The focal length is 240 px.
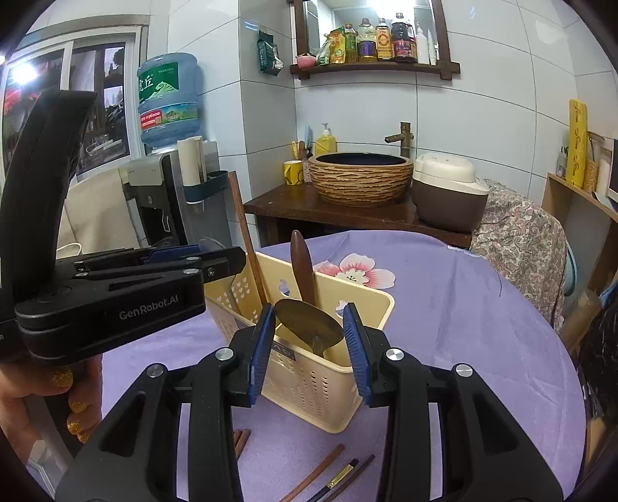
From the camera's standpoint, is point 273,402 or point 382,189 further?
point 382,189

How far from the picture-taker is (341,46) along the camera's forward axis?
2.382ft

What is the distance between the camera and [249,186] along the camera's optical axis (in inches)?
35.12

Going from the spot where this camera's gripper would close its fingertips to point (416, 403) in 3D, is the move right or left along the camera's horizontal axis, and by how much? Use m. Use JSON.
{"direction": "right", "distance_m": 0.030}

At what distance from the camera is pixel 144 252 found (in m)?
0.137

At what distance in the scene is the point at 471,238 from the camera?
0.556 meters

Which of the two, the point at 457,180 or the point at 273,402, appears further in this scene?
the point at 457,180

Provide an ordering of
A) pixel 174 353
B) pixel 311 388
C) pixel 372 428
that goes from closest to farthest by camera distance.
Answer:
pixel 311 388 < pixel 372 428 < pixel 174 353

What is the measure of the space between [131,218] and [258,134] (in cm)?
68.4

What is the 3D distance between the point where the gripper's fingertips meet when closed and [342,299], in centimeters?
6.1

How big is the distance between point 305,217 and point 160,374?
72.1 cm

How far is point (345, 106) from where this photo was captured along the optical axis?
3.096 ft

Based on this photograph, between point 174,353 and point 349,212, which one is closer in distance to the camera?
point 174,353

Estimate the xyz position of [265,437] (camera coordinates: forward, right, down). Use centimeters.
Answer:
(19.0, -4.6, 19.9)

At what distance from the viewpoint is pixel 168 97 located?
0.619 metres

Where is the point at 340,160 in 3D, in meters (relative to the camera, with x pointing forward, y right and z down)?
(0.933, 0.129, -0.366)

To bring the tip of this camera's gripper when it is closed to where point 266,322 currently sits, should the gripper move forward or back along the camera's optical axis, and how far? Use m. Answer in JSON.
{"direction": "back", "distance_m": 0.025}

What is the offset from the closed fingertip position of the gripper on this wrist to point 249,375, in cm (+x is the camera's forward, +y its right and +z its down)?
(-5.7, -2.2, 0.7)

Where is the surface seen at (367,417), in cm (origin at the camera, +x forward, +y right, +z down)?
(20.4, 6.3, 18.2)

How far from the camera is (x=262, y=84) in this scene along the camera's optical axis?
2.595 ft

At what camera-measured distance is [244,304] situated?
22.4 cm

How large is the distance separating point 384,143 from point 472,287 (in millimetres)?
813

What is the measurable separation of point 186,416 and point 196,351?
103 mm

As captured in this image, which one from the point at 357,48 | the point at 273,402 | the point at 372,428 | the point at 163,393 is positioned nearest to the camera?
the point at 163,393

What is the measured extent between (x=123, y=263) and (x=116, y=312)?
0.282ft

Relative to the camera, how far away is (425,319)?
316 mm

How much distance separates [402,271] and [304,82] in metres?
1.028
